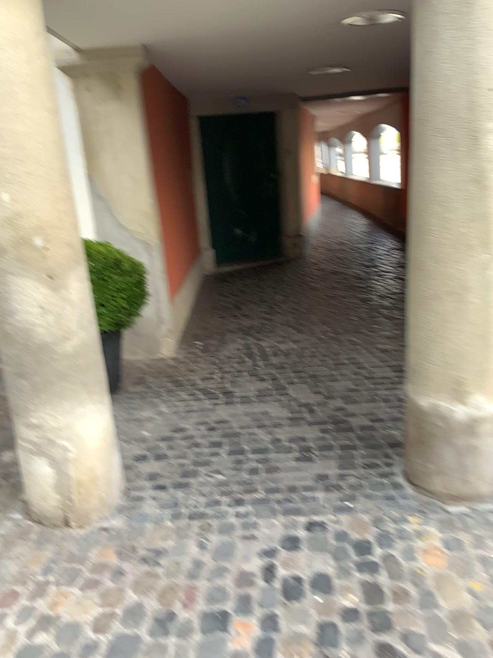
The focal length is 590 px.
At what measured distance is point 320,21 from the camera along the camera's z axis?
11.6 feet

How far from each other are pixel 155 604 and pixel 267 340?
2.82 metres

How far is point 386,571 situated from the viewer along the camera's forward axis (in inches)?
82.2

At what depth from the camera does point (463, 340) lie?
2272 mm

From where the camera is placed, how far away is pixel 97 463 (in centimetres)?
250

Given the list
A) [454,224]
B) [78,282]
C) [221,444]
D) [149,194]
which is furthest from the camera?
[149,194]

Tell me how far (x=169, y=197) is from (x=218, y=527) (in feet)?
9.90

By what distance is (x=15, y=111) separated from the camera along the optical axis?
2087mm

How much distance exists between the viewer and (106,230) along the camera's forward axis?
4205 mm

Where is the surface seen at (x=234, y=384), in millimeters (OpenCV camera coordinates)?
(-75, 362, 3856)

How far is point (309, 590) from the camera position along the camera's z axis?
6.65 ft

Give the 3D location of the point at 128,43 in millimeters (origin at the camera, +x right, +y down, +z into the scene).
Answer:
(-723, -1742, 3597)

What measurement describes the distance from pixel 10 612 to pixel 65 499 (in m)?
0.52

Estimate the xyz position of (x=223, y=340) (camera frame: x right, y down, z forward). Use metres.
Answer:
(-0.18, 0.09, 4.74)

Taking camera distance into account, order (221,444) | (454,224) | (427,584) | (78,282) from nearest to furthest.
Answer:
(427,584)
(454,224)
(78,282)
(221,444)

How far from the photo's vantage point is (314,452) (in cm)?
291

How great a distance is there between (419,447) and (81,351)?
4.80 feet

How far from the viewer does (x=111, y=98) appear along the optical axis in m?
4.00

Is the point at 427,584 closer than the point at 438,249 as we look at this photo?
Yes

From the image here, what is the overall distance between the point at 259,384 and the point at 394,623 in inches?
82.2

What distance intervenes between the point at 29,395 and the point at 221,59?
3.12m

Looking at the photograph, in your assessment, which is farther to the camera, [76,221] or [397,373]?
[397,373]

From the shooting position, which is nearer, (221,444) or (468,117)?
(468,117)
